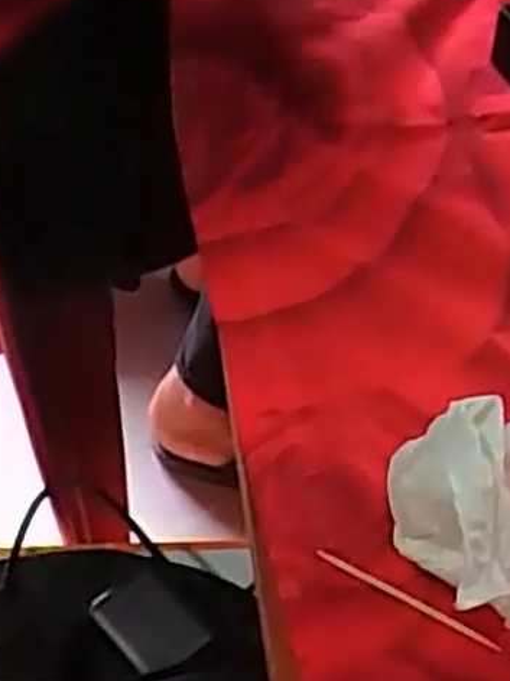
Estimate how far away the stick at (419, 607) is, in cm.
31.8
